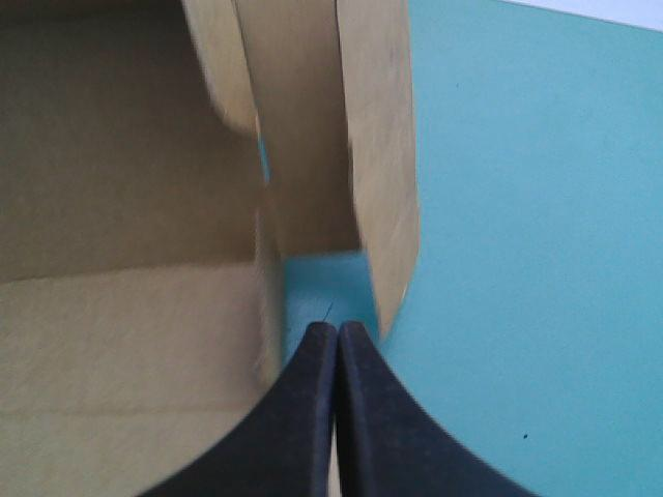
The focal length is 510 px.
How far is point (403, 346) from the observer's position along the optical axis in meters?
0.40

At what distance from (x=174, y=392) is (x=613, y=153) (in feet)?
1.45

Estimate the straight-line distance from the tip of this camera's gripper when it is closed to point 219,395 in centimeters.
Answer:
27.2

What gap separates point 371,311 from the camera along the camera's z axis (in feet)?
1.35

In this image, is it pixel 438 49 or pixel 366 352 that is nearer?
pixel 366 352

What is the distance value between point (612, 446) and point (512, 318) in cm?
10.8

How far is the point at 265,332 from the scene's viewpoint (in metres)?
0.34

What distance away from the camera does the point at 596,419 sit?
0.37 metres

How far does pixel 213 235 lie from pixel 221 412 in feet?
0.42

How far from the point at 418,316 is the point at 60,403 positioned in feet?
0.88

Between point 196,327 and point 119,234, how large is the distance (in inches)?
3.59

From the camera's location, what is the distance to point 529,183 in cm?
47.1

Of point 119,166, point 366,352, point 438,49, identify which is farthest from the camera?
point 438,49

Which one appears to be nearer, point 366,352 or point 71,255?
point 366,352

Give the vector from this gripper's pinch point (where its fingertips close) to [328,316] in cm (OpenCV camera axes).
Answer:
(-0.3, 4.1, 28.5)

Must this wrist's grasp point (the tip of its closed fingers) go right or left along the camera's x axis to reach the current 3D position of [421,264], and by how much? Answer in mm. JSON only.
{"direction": "right", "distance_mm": 75}

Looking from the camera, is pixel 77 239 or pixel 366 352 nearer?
pixel 366 352

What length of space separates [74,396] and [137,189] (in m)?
0.15

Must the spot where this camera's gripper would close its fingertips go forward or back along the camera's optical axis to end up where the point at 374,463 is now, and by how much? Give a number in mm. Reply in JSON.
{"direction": "back", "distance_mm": 56}

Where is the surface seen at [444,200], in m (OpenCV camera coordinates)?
(0.103, -0.022, 0.461)

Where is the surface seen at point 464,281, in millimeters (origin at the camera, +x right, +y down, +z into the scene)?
(111, 47, 424)

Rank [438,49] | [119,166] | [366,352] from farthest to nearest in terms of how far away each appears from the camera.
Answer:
[438,49]
[119,166]
[366,352]

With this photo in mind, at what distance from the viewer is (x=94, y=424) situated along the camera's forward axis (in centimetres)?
35.5

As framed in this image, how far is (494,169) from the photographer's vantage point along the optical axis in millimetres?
477

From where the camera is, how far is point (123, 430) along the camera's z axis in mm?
353

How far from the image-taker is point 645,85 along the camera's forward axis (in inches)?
20.98

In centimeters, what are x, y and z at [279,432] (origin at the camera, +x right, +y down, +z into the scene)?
(-0.7, 3.0, 7.4)
